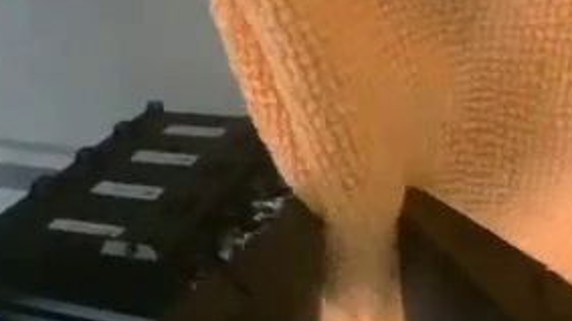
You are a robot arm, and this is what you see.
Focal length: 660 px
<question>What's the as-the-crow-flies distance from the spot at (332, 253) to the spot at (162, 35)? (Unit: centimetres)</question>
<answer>The distance is about 115.5 centimetres.</answer>
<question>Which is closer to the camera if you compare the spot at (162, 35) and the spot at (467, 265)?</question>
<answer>The nearer one is the spot at (467, 265).</answer>
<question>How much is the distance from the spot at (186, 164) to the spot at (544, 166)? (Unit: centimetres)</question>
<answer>The distance is about 31.3 centimetres.</answer>
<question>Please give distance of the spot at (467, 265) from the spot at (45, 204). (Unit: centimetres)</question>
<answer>Looks like 33.4 centimetres.</answer>
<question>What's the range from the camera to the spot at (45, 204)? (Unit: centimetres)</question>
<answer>Roughly 37.4 centimetres.</answer>
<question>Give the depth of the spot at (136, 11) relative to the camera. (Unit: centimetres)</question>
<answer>The spot at (136, 11) sits about 119.7 centimetres away.</answer>
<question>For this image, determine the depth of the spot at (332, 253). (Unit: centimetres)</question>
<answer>It's about 9.8 centimetres away.</answer>
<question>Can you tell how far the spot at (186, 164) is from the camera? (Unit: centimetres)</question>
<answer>It's about 41.5 centimetres away.</answer>
